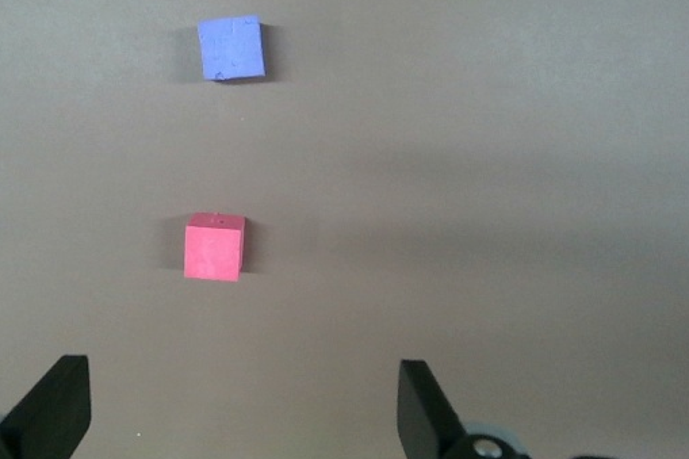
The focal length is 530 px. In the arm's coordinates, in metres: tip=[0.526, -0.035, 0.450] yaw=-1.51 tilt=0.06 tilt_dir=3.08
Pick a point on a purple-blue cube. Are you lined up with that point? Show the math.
Purple-blue cube: pixel (233, 56)
Going straight down, the gripper lands at: (272, 185)
Error right in the image ≈ -0.034 m
Error up in the image ≈ 0.142 m
Image right, in the arm's axes = (cos(yaw), sin(yaw)) = (cos(-1.51), sin(-1.51)) = (0.061, -0.998)
Image up, in the arm's axes = (-sin(yaw), cos(yaw)) = (0.998, 0.061)
Move = error right × image right + error up × image up = -0.034 × (0.061, -0.998) + 0.142 × (0.998, 0.061) = (0.140, 0.043) m
Goal = tip + move = (0.526, -0.035) + (0.140, 0.043) = (0.666, 0.008) m
Distance to move = √(0.140² + 0.043²) = 0.146 m
Lined up (within 0.02 m)? 0.146 ≥ 0.02, so no
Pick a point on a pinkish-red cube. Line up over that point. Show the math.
Pinkish-red cube: pixel (214, 236)
Going straight down, the gripper lands at: (272, 185)
Error right in the image ≈ -0.062 m
Error up in the image ≈ -0.046 m
Image right, in the arm's axes = (cos(yaw), sin(yaw)) = (cos(-1.51), sin(-1.51)) = (0.061, -0.998)
Image up, in the arm's axes = (-sin(yaw), cos(yaw)) = (0.998, 0.061)
Move = error right × image right + error up × image up = -0.062 × (0.061, -0.998) + (-0.046) × (0.998, 0.061) = (-0.050, 0.059) m
Goal = tip + move = (0.526, -0.035) + (-0.050, 0.059) = (0.476, 0.024) m
Distance to move = √((-0.050)² + 0.059²) = 0.077 m
Lined up before moving (within 0.02 m)? 0.077 ≥ 0.02, so no
